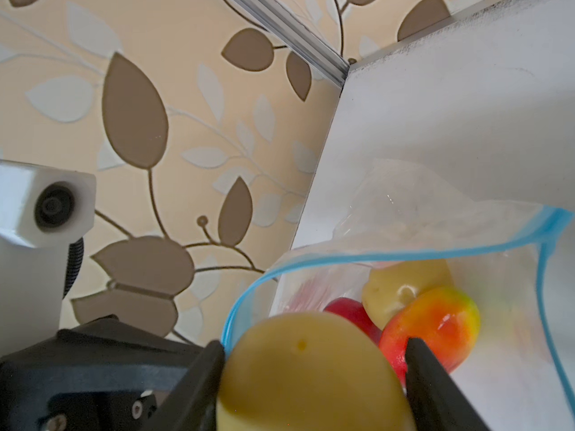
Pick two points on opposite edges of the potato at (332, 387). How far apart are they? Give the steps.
True size ≈ 4.6 cm
Endpoints: (219, 387), (401, 387)
Apparent size = 401 − 219 = 182 px
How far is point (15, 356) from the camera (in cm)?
11.6
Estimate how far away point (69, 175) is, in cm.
13.7
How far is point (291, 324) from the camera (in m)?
0.081
